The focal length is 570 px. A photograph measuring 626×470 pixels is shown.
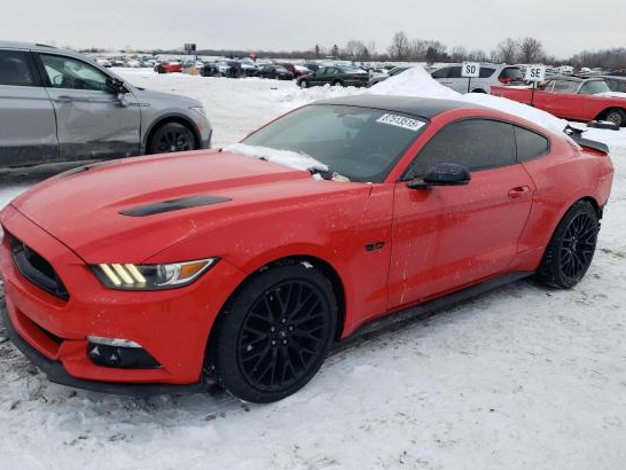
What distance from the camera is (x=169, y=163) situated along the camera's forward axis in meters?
3.64

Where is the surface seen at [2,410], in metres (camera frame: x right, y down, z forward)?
(-1.48, 0.84, 2.71)

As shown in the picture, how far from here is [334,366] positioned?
3.26 metres

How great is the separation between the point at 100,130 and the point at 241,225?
16.4ft

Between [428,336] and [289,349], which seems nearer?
[289,349]

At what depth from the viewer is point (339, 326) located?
3131 mm

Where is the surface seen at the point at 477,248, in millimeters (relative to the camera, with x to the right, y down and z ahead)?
(1070, 86, 3731)

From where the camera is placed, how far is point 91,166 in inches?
147

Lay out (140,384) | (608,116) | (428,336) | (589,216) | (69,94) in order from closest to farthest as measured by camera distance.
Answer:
1. (140,384)
2. (428,336)
3. (589,216)
4. (69,94)
5. (608,116)

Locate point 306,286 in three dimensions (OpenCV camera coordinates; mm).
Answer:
(-32, 254, 2835)

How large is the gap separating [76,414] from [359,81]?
2739 cm

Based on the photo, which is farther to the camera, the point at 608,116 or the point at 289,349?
the point at 608,116

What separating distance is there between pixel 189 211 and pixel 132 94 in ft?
16.7

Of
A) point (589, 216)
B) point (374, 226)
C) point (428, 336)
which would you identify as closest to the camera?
point (374, 226)

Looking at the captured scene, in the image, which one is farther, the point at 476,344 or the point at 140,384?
the point at 476,344

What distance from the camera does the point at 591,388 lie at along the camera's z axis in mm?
3187

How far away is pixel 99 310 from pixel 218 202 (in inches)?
29.7

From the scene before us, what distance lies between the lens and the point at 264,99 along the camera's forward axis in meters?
21.5

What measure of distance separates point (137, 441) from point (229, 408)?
478 millimetres

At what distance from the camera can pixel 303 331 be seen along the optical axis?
2881 millimetres

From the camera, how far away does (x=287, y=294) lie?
2.78 metres

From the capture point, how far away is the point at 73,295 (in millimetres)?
2419

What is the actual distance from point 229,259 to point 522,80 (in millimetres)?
20120
